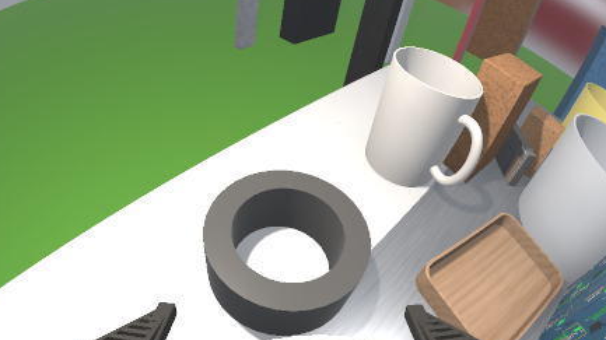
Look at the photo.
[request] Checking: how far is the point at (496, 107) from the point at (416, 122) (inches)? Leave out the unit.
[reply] 3.8
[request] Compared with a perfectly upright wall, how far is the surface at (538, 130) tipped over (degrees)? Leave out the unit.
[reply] 0
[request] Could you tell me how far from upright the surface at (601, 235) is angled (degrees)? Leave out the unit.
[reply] 1
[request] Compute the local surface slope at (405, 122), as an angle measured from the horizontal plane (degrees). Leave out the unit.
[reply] 88
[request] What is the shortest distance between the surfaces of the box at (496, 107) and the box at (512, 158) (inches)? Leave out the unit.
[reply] 0.3
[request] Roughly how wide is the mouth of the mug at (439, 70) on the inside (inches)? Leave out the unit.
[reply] 3.4
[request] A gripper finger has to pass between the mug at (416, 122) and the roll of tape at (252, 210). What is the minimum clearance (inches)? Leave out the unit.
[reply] 3.5
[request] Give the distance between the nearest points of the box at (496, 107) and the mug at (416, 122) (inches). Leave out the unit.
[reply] 0.2
